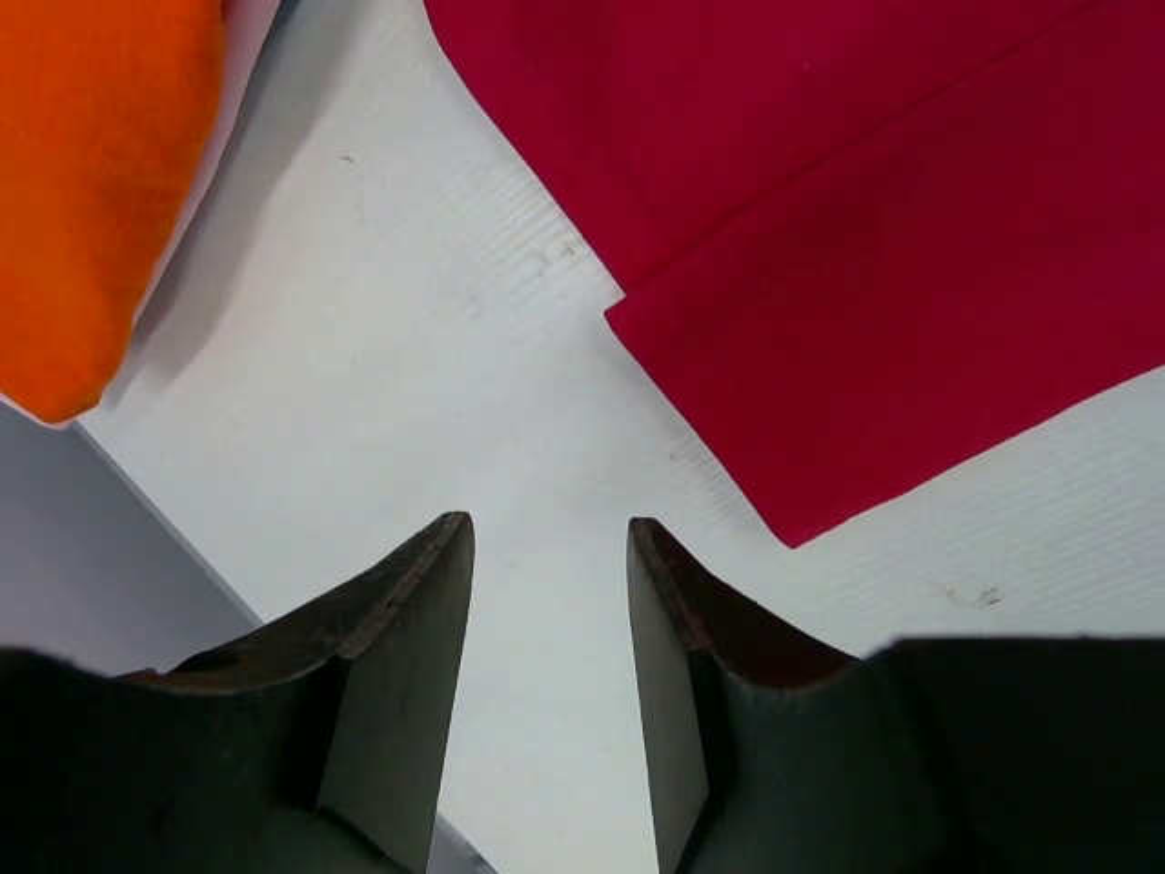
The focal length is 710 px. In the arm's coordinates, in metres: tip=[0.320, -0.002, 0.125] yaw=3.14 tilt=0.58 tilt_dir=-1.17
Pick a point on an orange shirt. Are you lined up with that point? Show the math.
Orange shirt: at (91, 184)
Going straight down, the gripper lands at: (639, 390)
Offset right in the picture ≈ -0.144 m
Offset up in the picture ≈ 0.069 m
Picture right, in the arm's axes = (cos(yaw), sin(yaw)) = (cos(3.14), sin(3.14)) = (-1.000, 0.002)
Picture up, in the arm's axes = (-sin(yaw), cos(yaw)) = (-0.002, -1.000)
Move = offset right × picture right + offset up × picture up = -0.144 × (-1.000, 0.002) + 0.069 × (-0.002, -1.000) = (0.144, -0.069) m
New position = tip + move = (0.320, -0.002) + (0.144, -0.069) = (0.464, -0.071) m
Length of the move = √(0.144² + (-0.069)²) = 0.160 m
Lined up (within 0.02 m)? 0.160 ≥ 0.02, so no
